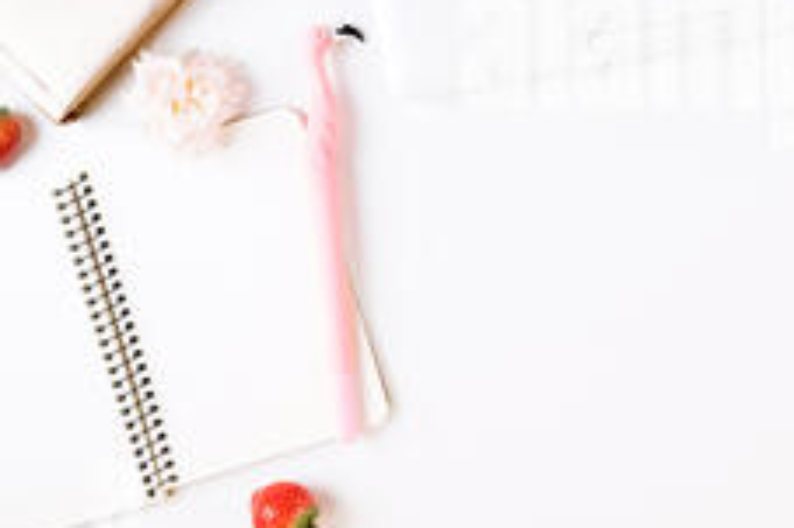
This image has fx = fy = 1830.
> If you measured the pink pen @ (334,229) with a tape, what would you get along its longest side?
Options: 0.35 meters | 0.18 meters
0.18 meters
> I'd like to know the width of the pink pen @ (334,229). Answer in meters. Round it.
0.01 meters
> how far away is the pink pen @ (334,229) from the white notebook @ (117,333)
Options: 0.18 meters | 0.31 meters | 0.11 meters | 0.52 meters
0.11 meters
